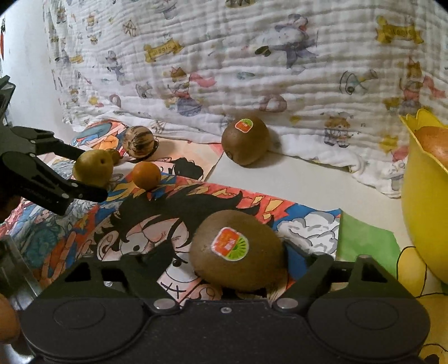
distance from point 173,127 to the brown stickered kiwi seen at 238,250 is roughly two hundred sixty-one millimetres
Point 302,144 is at a depth of two hundred fifty-six millimetres.
Point 173,127 and the brown stickered kiwi seen at 238,250 differ in depth, and the closer of them is the brown stickered kiwi seen at 238,250.
Point 179,57 sits two hundred forty-three millimetres from the camera.
Relative to the camera, point 366,152 sits at a depth of two hundred twenty-four millimetres.
The distance separating point 144,95 and point 302,144 is roughly two hundred sixty-seven millimetres.
